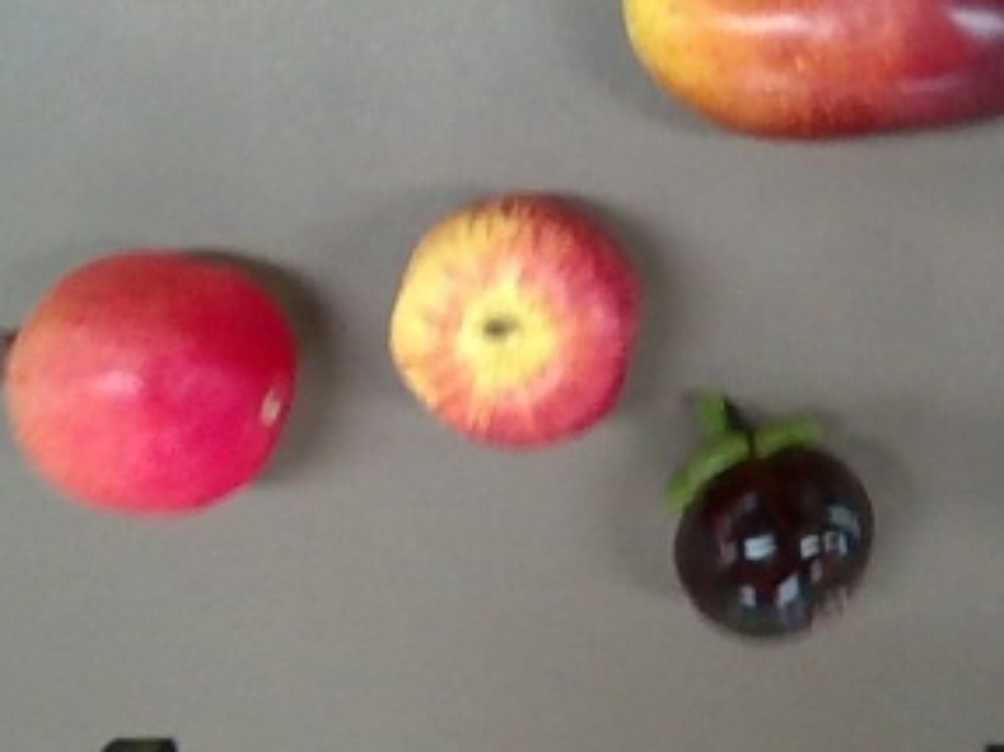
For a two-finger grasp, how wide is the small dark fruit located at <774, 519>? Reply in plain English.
roughly 0.060 meters
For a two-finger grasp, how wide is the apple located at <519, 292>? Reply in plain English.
roughly 0.064 meters
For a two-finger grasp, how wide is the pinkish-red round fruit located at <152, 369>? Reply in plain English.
roughly 0.079 meters
